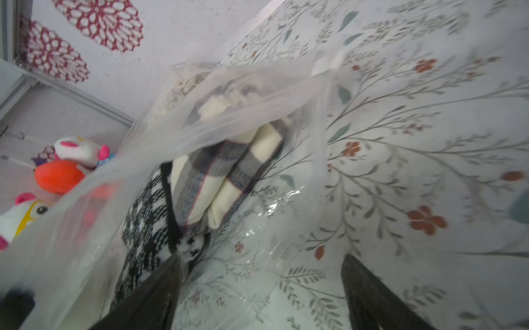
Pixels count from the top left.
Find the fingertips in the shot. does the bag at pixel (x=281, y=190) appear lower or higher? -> higher
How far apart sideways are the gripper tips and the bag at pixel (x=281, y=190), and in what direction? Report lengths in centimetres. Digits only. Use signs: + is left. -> -2.2
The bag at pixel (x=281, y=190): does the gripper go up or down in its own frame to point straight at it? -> down
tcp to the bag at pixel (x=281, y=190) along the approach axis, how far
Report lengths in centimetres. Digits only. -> 11.6
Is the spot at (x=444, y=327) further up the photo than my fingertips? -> no
